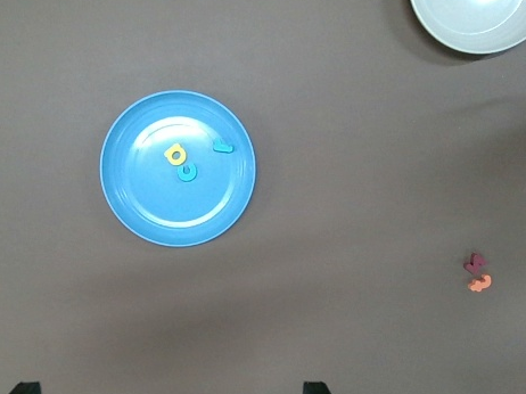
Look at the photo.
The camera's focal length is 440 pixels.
Looking through the camera, the blue plate is about 0.571 m away.
Side to side, the width of the blue plate is about 0.197 m.
